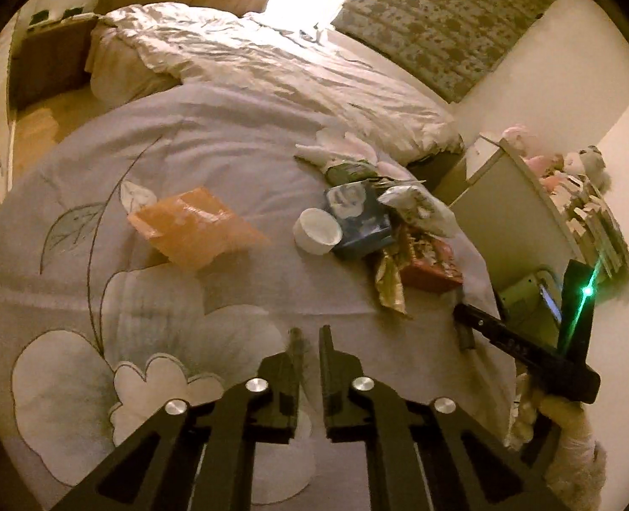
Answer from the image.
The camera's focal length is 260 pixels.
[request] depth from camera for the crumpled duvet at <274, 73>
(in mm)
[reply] about 659 millimetres
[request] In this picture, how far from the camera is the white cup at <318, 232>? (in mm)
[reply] about 198 millimetres
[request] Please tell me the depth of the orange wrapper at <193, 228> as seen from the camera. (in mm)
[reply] about 136 millimetres
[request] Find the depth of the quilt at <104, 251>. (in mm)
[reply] about 114 millimetres
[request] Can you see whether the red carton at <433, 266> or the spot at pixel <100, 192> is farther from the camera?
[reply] the red carton at <433, 266>
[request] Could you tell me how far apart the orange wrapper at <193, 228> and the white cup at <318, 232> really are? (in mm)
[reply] about 94 millimetres
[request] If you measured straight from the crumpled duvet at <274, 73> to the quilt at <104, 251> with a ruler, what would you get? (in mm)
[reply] about 783 millimetres
